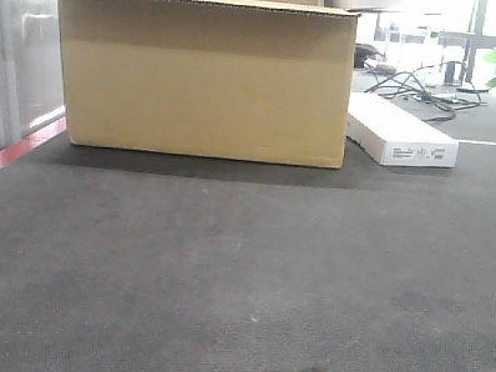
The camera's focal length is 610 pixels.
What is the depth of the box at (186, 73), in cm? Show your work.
Physical size ≈ 45.0 cm
Edges: (62, 62), (348, 89)
Apparent size = √((348 - 62)² + (89 - 62)²) = 287 px
Distance = focal length × physical size / apparent size = 610 × 45.0 / 287 = 95.6 cm
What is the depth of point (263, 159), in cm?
102.6
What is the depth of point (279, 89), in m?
0.979
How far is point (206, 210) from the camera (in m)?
0.786
